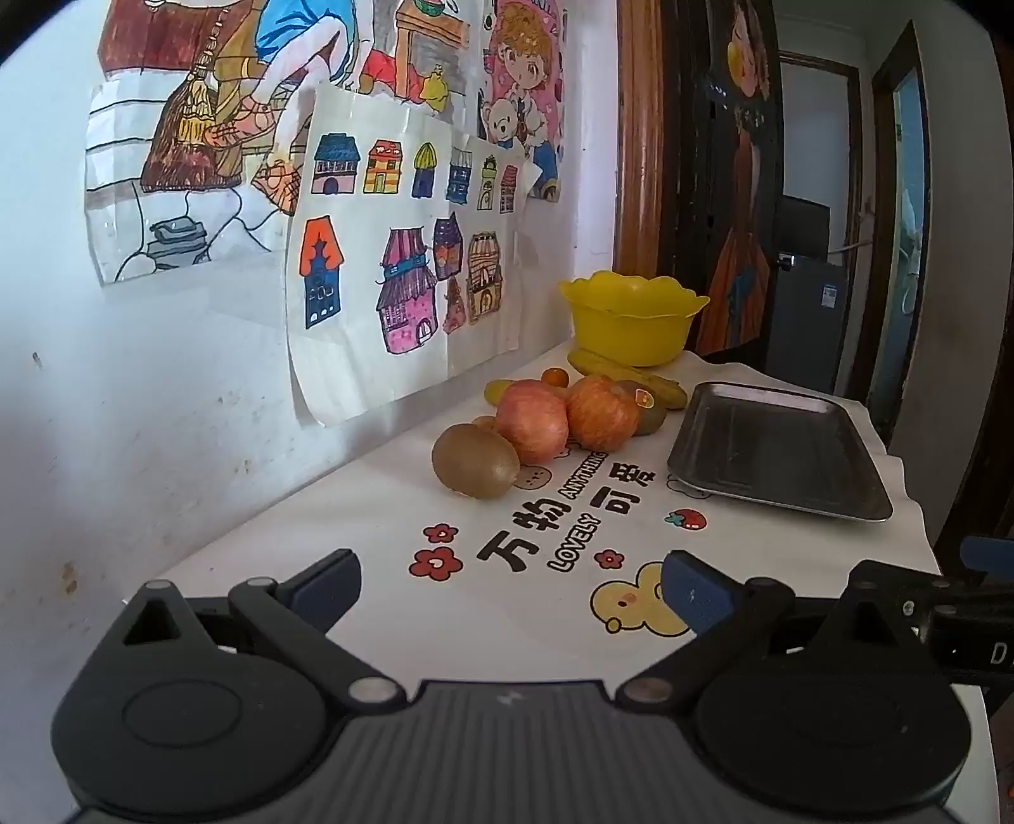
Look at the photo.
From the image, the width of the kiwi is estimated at 6.1cm.
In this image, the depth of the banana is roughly 46.9cm.
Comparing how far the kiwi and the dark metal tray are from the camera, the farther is the dark metal tray.
